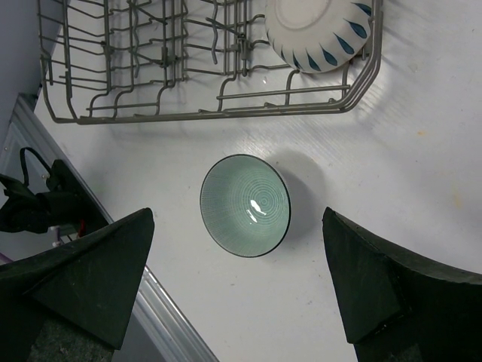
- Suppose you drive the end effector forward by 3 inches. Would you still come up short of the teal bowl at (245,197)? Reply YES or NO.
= YES.
